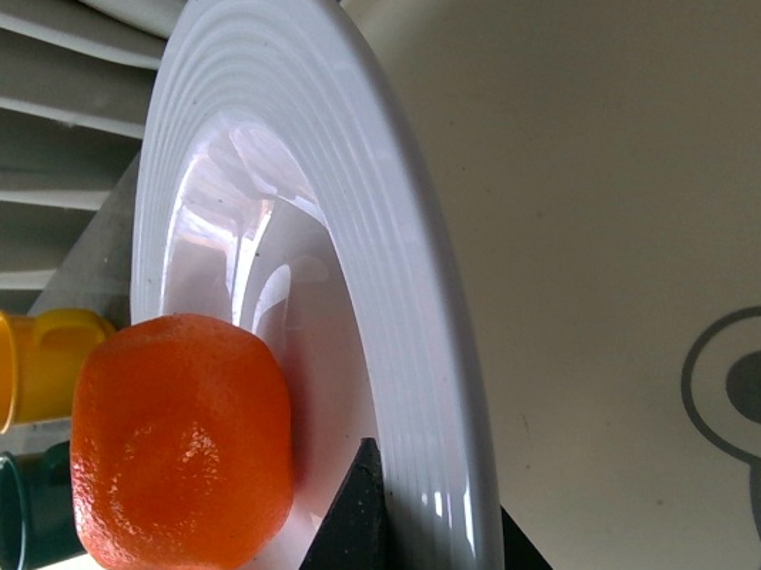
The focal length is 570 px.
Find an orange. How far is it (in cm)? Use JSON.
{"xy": [181, 449], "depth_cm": 13.5}
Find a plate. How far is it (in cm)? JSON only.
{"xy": [288, 220], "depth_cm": 15.8}
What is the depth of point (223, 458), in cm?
13.7
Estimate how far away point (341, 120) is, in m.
0.078
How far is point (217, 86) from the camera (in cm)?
13.2
